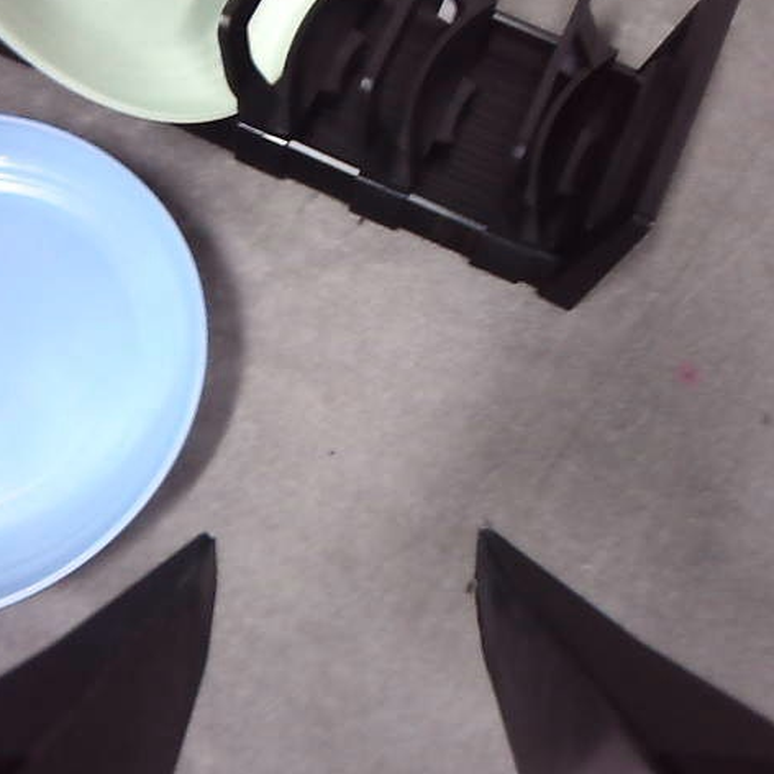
From the fingertips, the distance to the black rack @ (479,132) comes to 26.3 cm.
The blue plate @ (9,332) is positioned to the gripper's left.
The remaining forward travel before the fingers are even with the blue plate is 18.4 cm.
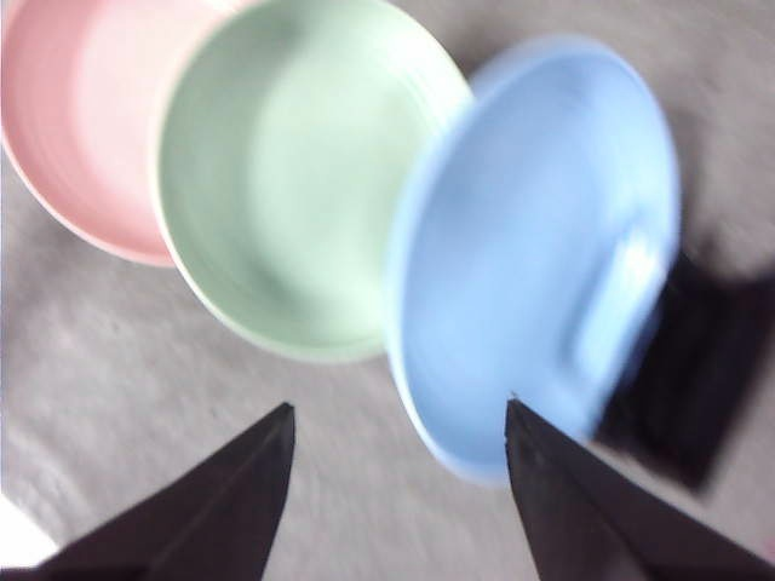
From the fingertips, the distance to the green plate @ (303,115) comes to 22.0 cm.
The blue plate @ (534,245) is positioned to the gripper's right.
The remaining forward travel before the fingers are even with the pink plate @ (90,65) is 26.2 cm.
